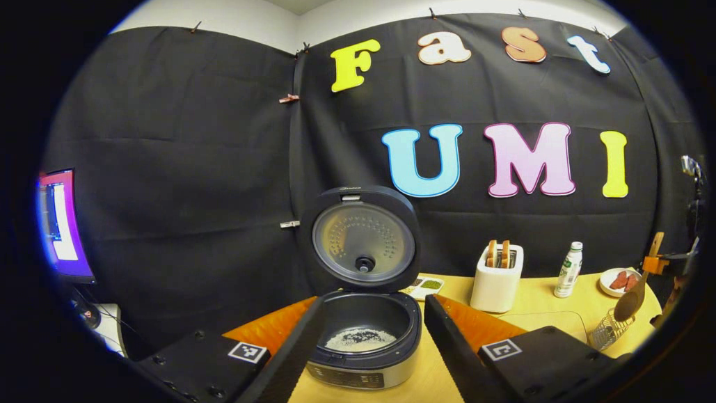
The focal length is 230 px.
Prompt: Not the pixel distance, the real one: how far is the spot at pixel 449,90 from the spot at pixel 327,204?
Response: 737 mm.

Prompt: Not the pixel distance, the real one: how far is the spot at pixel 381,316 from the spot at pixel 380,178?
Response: 647 mm.

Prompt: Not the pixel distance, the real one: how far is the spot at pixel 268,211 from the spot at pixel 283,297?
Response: 513 mm.

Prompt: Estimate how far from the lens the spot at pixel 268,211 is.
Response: 1005 mm.

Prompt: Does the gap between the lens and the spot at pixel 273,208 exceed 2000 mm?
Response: No.

